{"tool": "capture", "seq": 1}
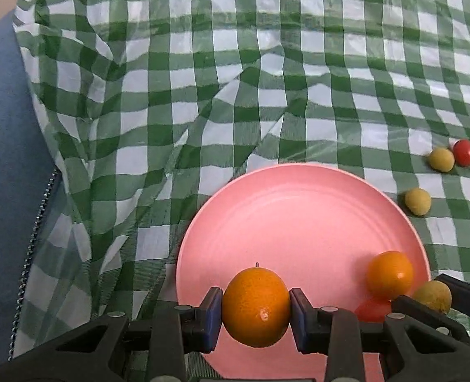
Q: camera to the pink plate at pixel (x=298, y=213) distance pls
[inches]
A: roughly 10.1 inches
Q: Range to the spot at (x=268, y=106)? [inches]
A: roughly 13.3 inches
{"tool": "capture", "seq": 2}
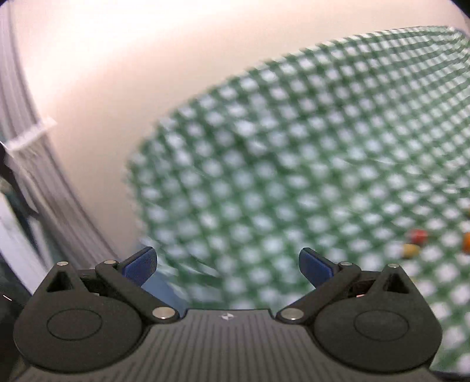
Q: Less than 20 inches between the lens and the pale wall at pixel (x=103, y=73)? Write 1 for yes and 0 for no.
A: 0
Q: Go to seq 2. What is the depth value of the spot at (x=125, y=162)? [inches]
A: roughly 29.4 inches
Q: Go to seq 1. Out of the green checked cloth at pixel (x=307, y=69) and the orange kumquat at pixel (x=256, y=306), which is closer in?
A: the orange kumquat
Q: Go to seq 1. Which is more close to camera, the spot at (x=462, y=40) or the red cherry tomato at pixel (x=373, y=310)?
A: the red cherry tomato at pixel (x=373, y=310)
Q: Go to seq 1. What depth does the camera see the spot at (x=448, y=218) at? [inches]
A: roughly 10.0 inches
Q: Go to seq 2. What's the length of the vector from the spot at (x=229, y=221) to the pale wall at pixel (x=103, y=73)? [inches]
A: roughly 28.2 inches
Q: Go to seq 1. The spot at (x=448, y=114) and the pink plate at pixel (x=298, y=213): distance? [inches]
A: roughly 10.7 inches
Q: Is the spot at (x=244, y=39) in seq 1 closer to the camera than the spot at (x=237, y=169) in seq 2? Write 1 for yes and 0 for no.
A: 1
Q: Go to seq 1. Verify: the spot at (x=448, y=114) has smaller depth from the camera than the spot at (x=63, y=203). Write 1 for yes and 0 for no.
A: 0
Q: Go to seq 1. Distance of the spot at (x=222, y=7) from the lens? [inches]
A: roughly 14.5 inches
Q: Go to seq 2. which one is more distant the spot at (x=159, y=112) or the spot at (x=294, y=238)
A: the spot at (x=159, y=112)
